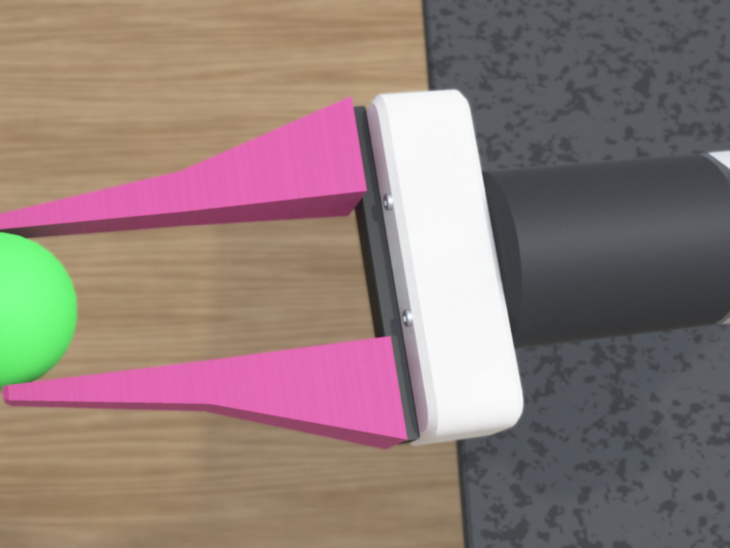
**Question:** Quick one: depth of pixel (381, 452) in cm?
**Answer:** about 130 centimetres

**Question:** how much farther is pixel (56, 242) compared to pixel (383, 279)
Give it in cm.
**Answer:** about 112 centimetres

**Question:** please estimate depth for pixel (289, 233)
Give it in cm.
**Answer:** about 148 centimetres

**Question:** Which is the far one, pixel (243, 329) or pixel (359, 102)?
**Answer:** pixel (359, 102)

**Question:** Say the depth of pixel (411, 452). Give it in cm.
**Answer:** about 130 centimetres

